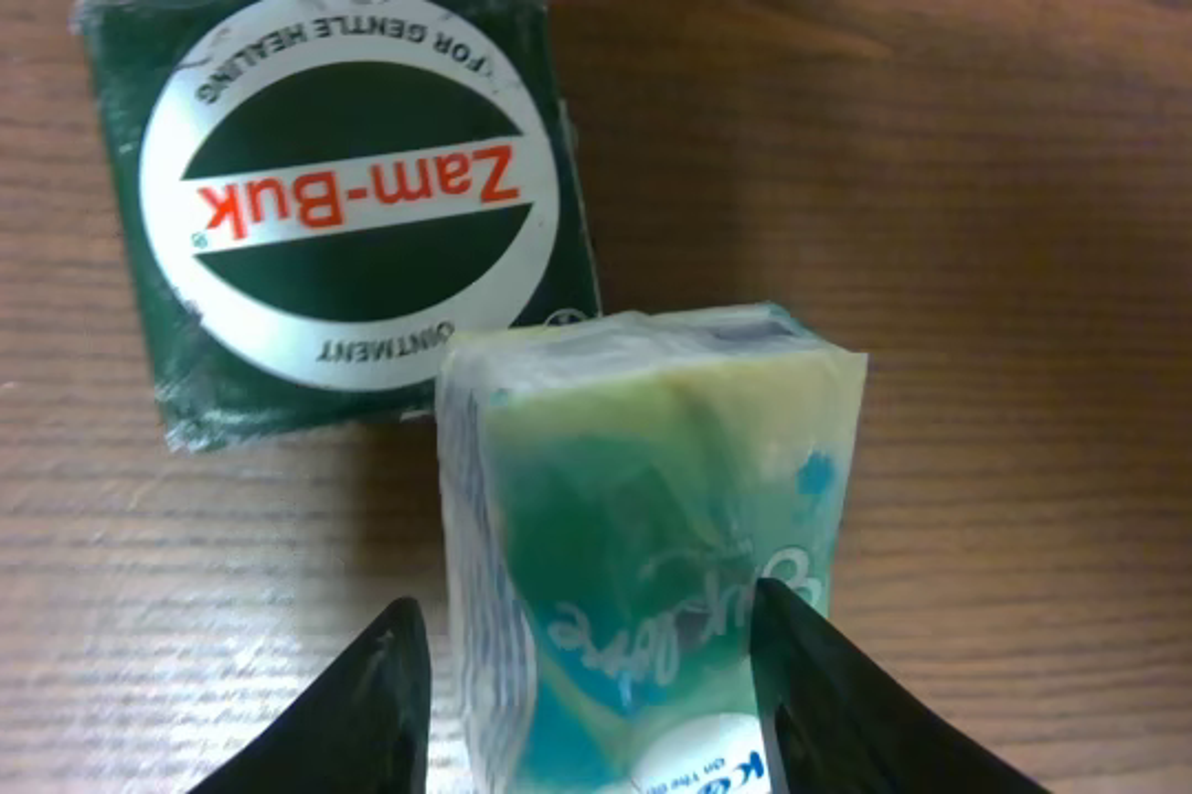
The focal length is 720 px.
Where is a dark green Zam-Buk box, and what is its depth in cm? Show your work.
Location: (341, 153)
Edge pixels: (123, 230), (570, 147)
Size in the image = sqrt((570 - 123)**2 + (230 - 147)**2) = 455 px
Actual size ~ 6.2 cm
Distance from the camera = focal length * actual size / size in the image = 720 * 6.2 / 455 = 9.8 cm
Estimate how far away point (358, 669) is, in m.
0.075
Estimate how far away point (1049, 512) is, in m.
0.147
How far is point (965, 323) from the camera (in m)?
0.144
